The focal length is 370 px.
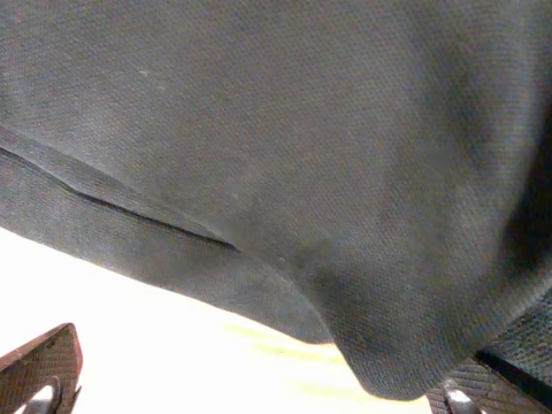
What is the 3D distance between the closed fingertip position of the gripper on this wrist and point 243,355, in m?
0.052

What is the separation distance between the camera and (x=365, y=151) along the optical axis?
0.277ft

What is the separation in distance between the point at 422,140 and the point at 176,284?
83 millimetres

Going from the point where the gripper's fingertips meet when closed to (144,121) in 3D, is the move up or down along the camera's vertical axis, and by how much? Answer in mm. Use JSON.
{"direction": "up", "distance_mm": 54}

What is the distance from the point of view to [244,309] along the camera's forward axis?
123 mm

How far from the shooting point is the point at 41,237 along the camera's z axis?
0.115 m

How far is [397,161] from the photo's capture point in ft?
0.279

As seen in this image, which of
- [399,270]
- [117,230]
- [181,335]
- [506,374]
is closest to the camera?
[506,374]

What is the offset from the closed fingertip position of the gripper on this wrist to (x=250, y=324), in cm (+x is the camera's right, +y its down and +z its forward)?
(-0.4, 0.8, 3.9)

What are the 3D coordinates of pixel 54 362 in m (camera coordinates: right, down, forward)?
(-0.048, 0.034, 0.078)

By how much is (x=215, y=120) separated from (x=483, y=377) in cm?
7.5

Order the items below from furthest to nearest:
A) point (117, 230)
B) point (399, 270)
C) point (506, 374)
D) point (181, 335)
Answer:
1. point (181, 335)
2. point (117, 230)
3. point (399, 270)
4. point (506, 374)

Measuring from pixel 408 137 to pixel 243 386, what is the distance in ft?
0.387

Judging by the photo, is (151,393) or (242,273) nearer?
(242,273)

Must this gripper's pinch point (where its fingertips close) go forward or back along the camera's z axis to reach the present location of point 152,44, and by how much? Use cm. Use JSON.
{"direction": "back", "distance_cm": 1.7}

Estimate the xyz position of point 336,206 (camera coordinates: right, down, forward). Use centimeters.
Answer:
(1.4, 0.0, 8.9)

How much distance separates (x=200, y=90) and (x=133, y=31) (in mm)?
18

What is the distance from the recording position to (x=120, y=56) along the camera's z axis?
7.9 centimetres

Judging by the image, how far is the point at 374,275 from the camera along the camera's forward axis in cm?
9.1

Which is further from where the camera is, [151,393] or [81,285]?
[151,393]

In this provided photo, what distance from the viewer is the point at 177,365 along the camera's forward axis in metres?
0.146

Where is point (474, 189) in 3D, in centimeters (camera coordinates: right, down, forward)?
(4.4, -0.4, 8.4)

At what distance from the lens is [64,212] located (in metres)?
0.109

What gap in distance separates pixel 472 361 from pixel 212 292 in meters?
0.074

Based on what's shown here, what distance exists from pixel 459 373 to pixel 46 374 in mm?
87

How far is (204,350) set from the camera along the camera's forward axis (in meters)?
0.141

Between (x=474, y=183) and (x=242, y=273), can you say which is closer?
(x=474, y=183)
